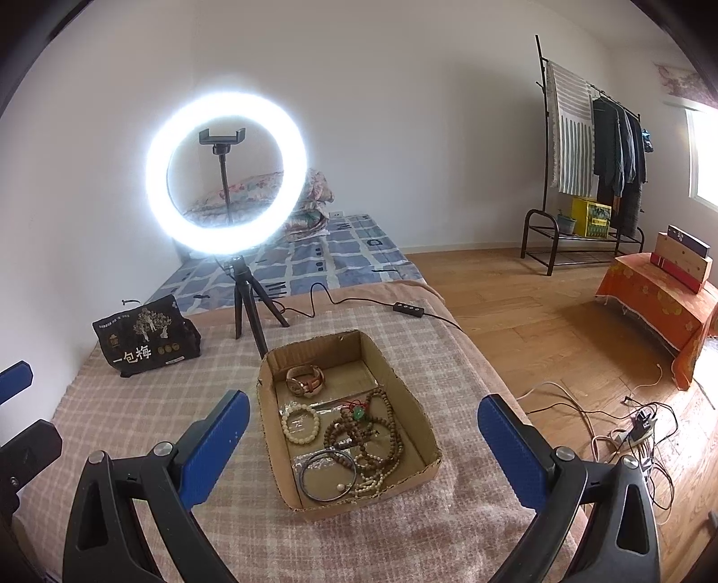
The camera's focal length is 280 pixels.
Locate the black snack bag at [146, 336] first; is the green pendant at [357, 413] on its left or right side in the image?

right

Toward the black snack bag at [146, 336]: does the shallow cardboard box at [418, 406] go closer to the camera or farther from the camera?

farther

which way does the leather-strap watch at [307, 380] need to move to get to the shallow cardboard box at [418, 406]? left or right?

right

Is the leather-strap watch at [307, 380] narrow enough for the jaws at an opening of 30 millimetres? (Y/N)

N

